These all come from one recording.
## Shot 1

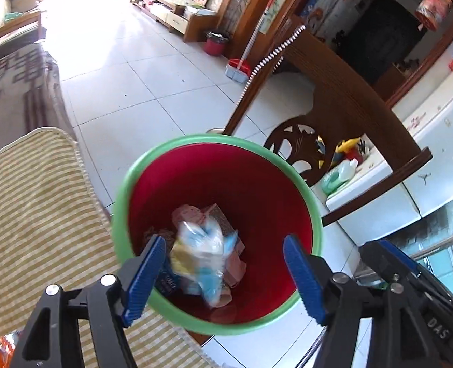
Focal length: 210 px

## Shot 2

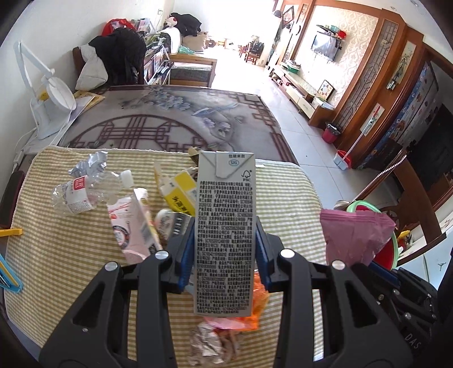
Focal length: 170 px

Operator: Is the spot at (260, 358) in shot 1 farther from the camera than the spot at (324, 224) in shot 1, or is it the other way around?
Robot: spot at (260, 358) in shot 1
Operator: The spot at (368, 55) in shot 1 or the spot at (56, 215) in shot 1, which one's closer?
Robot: spot at (56, 215) in shot 1
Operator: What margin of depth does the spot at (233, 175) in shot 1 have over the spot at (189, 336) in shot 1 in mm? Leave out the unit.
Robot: 142
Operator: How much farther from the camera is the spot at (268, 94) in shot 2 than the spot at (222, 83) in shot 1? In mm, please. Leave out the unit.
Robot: 989
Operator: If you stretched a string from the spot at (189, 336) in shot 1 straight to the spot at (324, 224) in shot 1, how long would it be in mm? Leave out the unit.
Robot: 411
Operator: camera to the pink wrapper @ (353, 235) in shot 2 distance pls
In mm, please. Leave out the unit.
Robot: 91
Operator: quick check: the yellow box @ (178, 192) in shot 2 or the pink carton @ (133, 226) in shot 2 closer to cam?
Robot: pink carton
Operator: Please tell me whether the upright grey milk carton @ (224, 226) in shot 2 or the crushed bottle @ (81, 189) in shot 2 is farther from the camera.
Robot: crushed bottle
